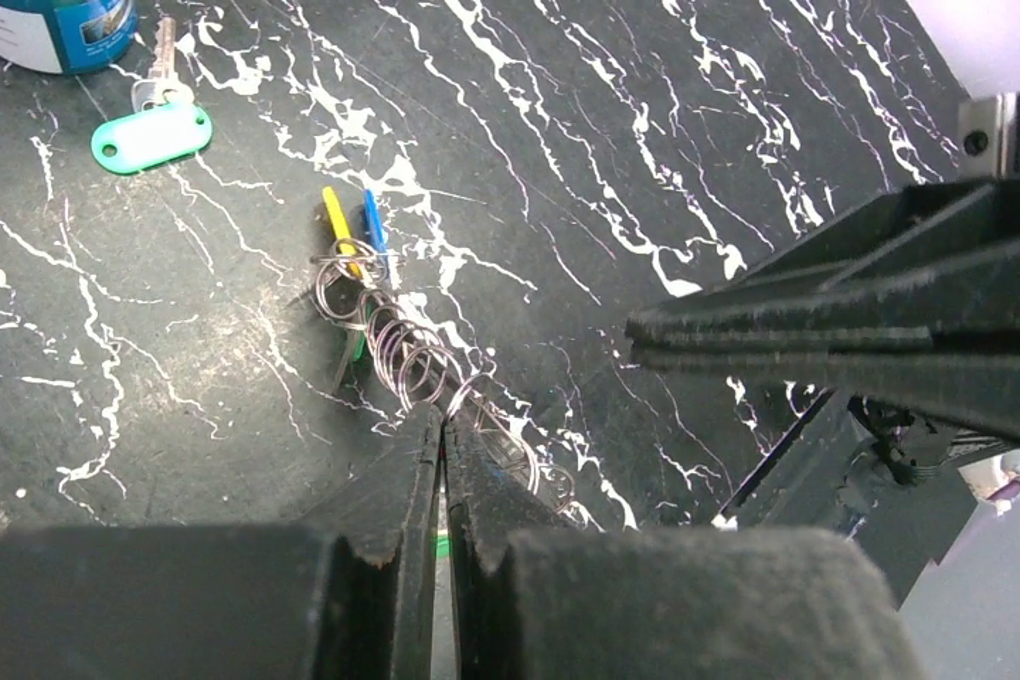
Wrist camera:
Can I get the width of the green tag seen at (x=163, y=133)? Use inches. ~0.9 inches.
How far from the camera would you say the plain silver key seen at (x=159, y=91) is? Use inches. ~10.4 inches.
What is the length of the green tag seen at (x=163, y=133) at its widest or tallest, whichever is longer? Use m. ~0.049 meters.
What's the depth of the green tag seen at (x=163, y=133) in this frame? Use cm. ~26.0 centimeters.
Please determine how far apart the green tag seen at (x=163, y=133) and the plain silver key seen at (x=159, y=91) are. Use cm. ~2.2 centimeters.
